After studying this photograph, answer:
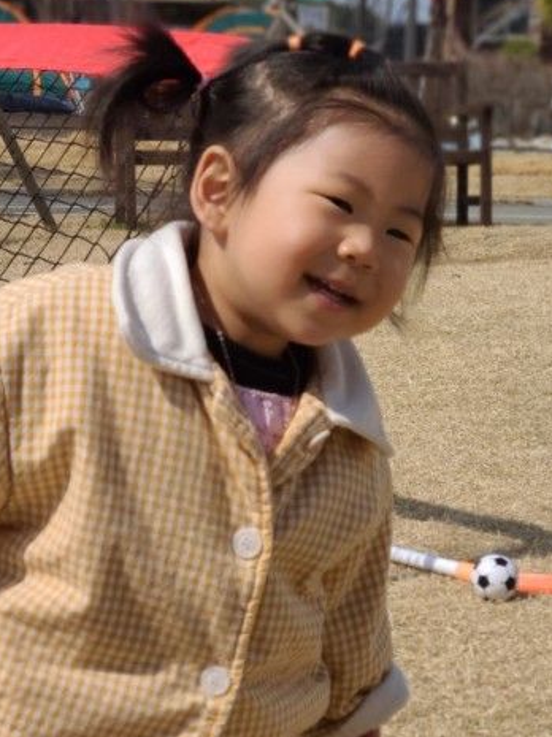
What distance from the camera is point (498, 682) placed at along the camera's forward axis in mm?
3453

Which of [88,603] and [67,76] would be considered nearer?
[88,603]

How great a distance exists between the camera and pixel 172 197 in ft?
7.33

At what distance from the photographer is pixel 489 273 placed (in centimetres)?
826

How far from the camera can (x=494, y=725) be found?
3.23 m

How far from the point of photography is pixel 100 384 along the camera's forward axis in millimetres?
1862

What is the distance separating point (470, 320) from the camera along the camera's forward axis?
23.1 ft

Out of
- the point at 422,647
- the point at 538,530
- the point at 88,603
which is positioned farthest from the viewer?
the point at 538,530

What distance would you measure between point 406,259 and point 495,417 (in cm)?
380

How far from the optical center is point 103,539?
1.84m

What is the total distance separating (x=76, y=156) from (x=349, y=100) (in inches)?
104

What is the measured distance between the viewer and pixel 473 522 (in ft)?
15.2

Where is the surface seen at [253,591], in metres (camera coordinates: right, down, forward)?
(-0.02, 0.21, 1.87)

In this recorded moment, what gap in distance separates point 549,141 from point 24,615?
2145 cm

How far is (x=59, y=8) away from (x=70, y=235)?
24976 millimetres

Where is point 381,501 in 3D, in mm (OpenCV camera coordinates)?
(109, 137, 2029)

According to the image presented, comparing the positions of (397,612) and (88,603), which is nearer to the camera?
(88,603)

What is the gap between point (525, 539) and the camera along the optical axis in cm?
447

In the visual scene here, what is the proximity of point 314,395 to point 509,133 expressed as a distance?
22.1m

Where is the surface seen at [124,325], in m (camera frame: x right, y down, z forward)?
(-0.14, -0.04, 1.87)

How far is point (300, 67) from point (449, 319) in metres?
5.12

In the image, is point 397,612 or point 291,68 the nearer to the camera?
point 291,68

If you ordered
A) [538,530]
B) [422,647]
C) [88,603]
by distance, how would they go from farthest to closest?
[538,530], [422,647], [88,603]
